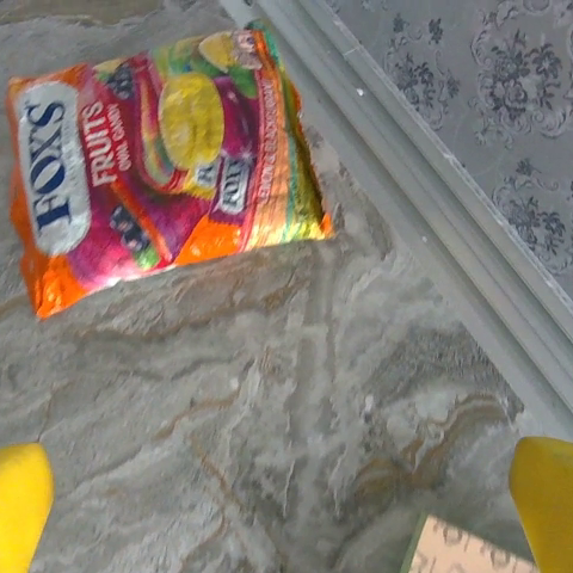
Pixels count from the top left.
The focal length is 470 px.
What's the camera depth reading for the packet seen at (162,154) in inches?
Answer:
8.5
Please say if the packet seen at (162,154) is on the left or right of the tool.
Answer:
left
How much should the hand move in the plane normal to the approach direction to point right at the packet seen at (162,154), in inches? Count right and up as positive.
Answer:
(-2.1, 1.4)
